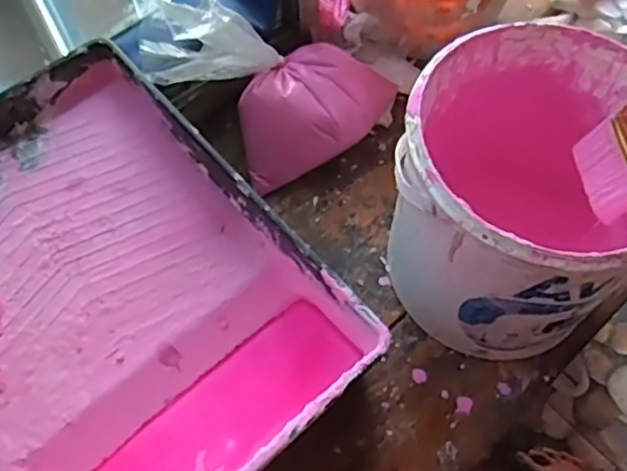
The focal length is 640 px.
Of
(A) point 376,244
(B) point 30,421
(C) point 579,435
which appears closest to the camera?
(B) point 30,421

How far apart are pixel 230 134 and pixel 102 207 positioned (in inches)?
6.14

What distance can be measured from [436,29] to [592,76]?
196mm

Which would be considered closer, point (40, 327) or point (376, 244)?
point (40, 327)

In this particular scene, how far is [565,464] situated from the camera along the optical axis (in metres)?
1.08

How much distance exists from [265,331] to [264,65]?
9.28 inches

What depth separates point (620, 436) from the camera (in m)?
1.12

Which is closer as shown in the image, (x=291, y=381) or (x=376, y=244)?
(x=291, y=381)

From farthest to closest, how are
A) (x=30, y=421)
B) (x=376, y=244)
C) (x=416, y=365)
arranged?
(x=376, y=244)
(x=416, y=365)
(x=30, y=421)

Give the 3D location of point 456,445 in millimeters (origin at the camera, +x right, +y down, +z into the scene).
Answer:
(108, 157, 480)

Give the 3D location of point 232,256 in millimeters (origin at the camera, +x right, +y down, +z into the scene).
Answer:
(-63, 16, 506)

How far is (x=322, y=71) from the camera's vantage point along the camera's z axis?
0.56 metres

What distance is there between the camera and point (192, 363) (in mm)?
487

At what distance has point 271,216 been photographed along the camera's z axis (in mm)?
474

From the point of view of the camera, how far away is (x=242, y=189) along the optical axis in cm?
48.3

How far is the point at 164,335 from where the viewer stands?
0.48 metres

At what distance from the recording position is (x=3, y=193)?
51.1cm

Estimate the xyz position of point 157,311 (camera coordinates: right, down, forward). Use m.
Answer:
(-0.116, 0.057, 0.489)

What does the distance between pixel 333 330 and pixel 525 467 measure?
0.76 metres

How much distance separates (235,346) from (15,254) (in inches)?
7.07

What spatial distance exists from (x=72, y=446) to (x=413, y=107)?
0.33 m

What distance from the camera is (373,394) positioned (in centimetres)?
49.8

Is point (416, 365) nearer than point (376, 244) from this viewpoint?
Yes
